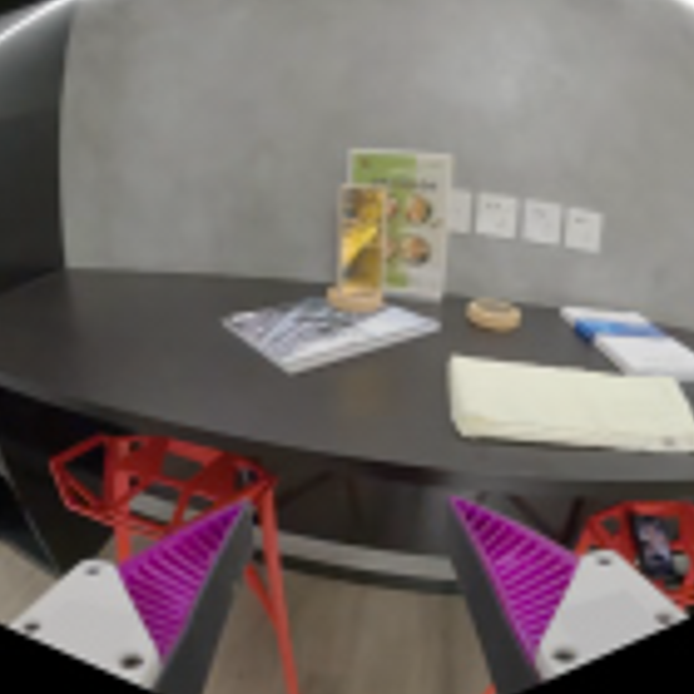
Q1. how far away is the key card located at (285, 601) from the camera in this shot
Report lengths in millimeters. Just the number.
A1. No key card visible

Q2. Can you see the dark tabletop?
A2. Yes

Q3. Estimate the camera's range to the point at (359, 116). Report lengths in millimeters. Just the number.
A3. 839

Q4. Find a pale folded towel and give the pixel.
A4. (567, 404)

